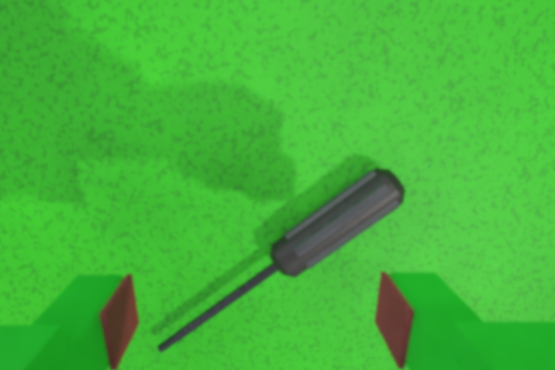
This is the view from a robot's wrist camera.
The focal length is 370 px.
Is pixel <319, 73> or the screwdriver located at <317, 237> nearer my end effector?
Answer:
The screwdriver located at <317, 237>
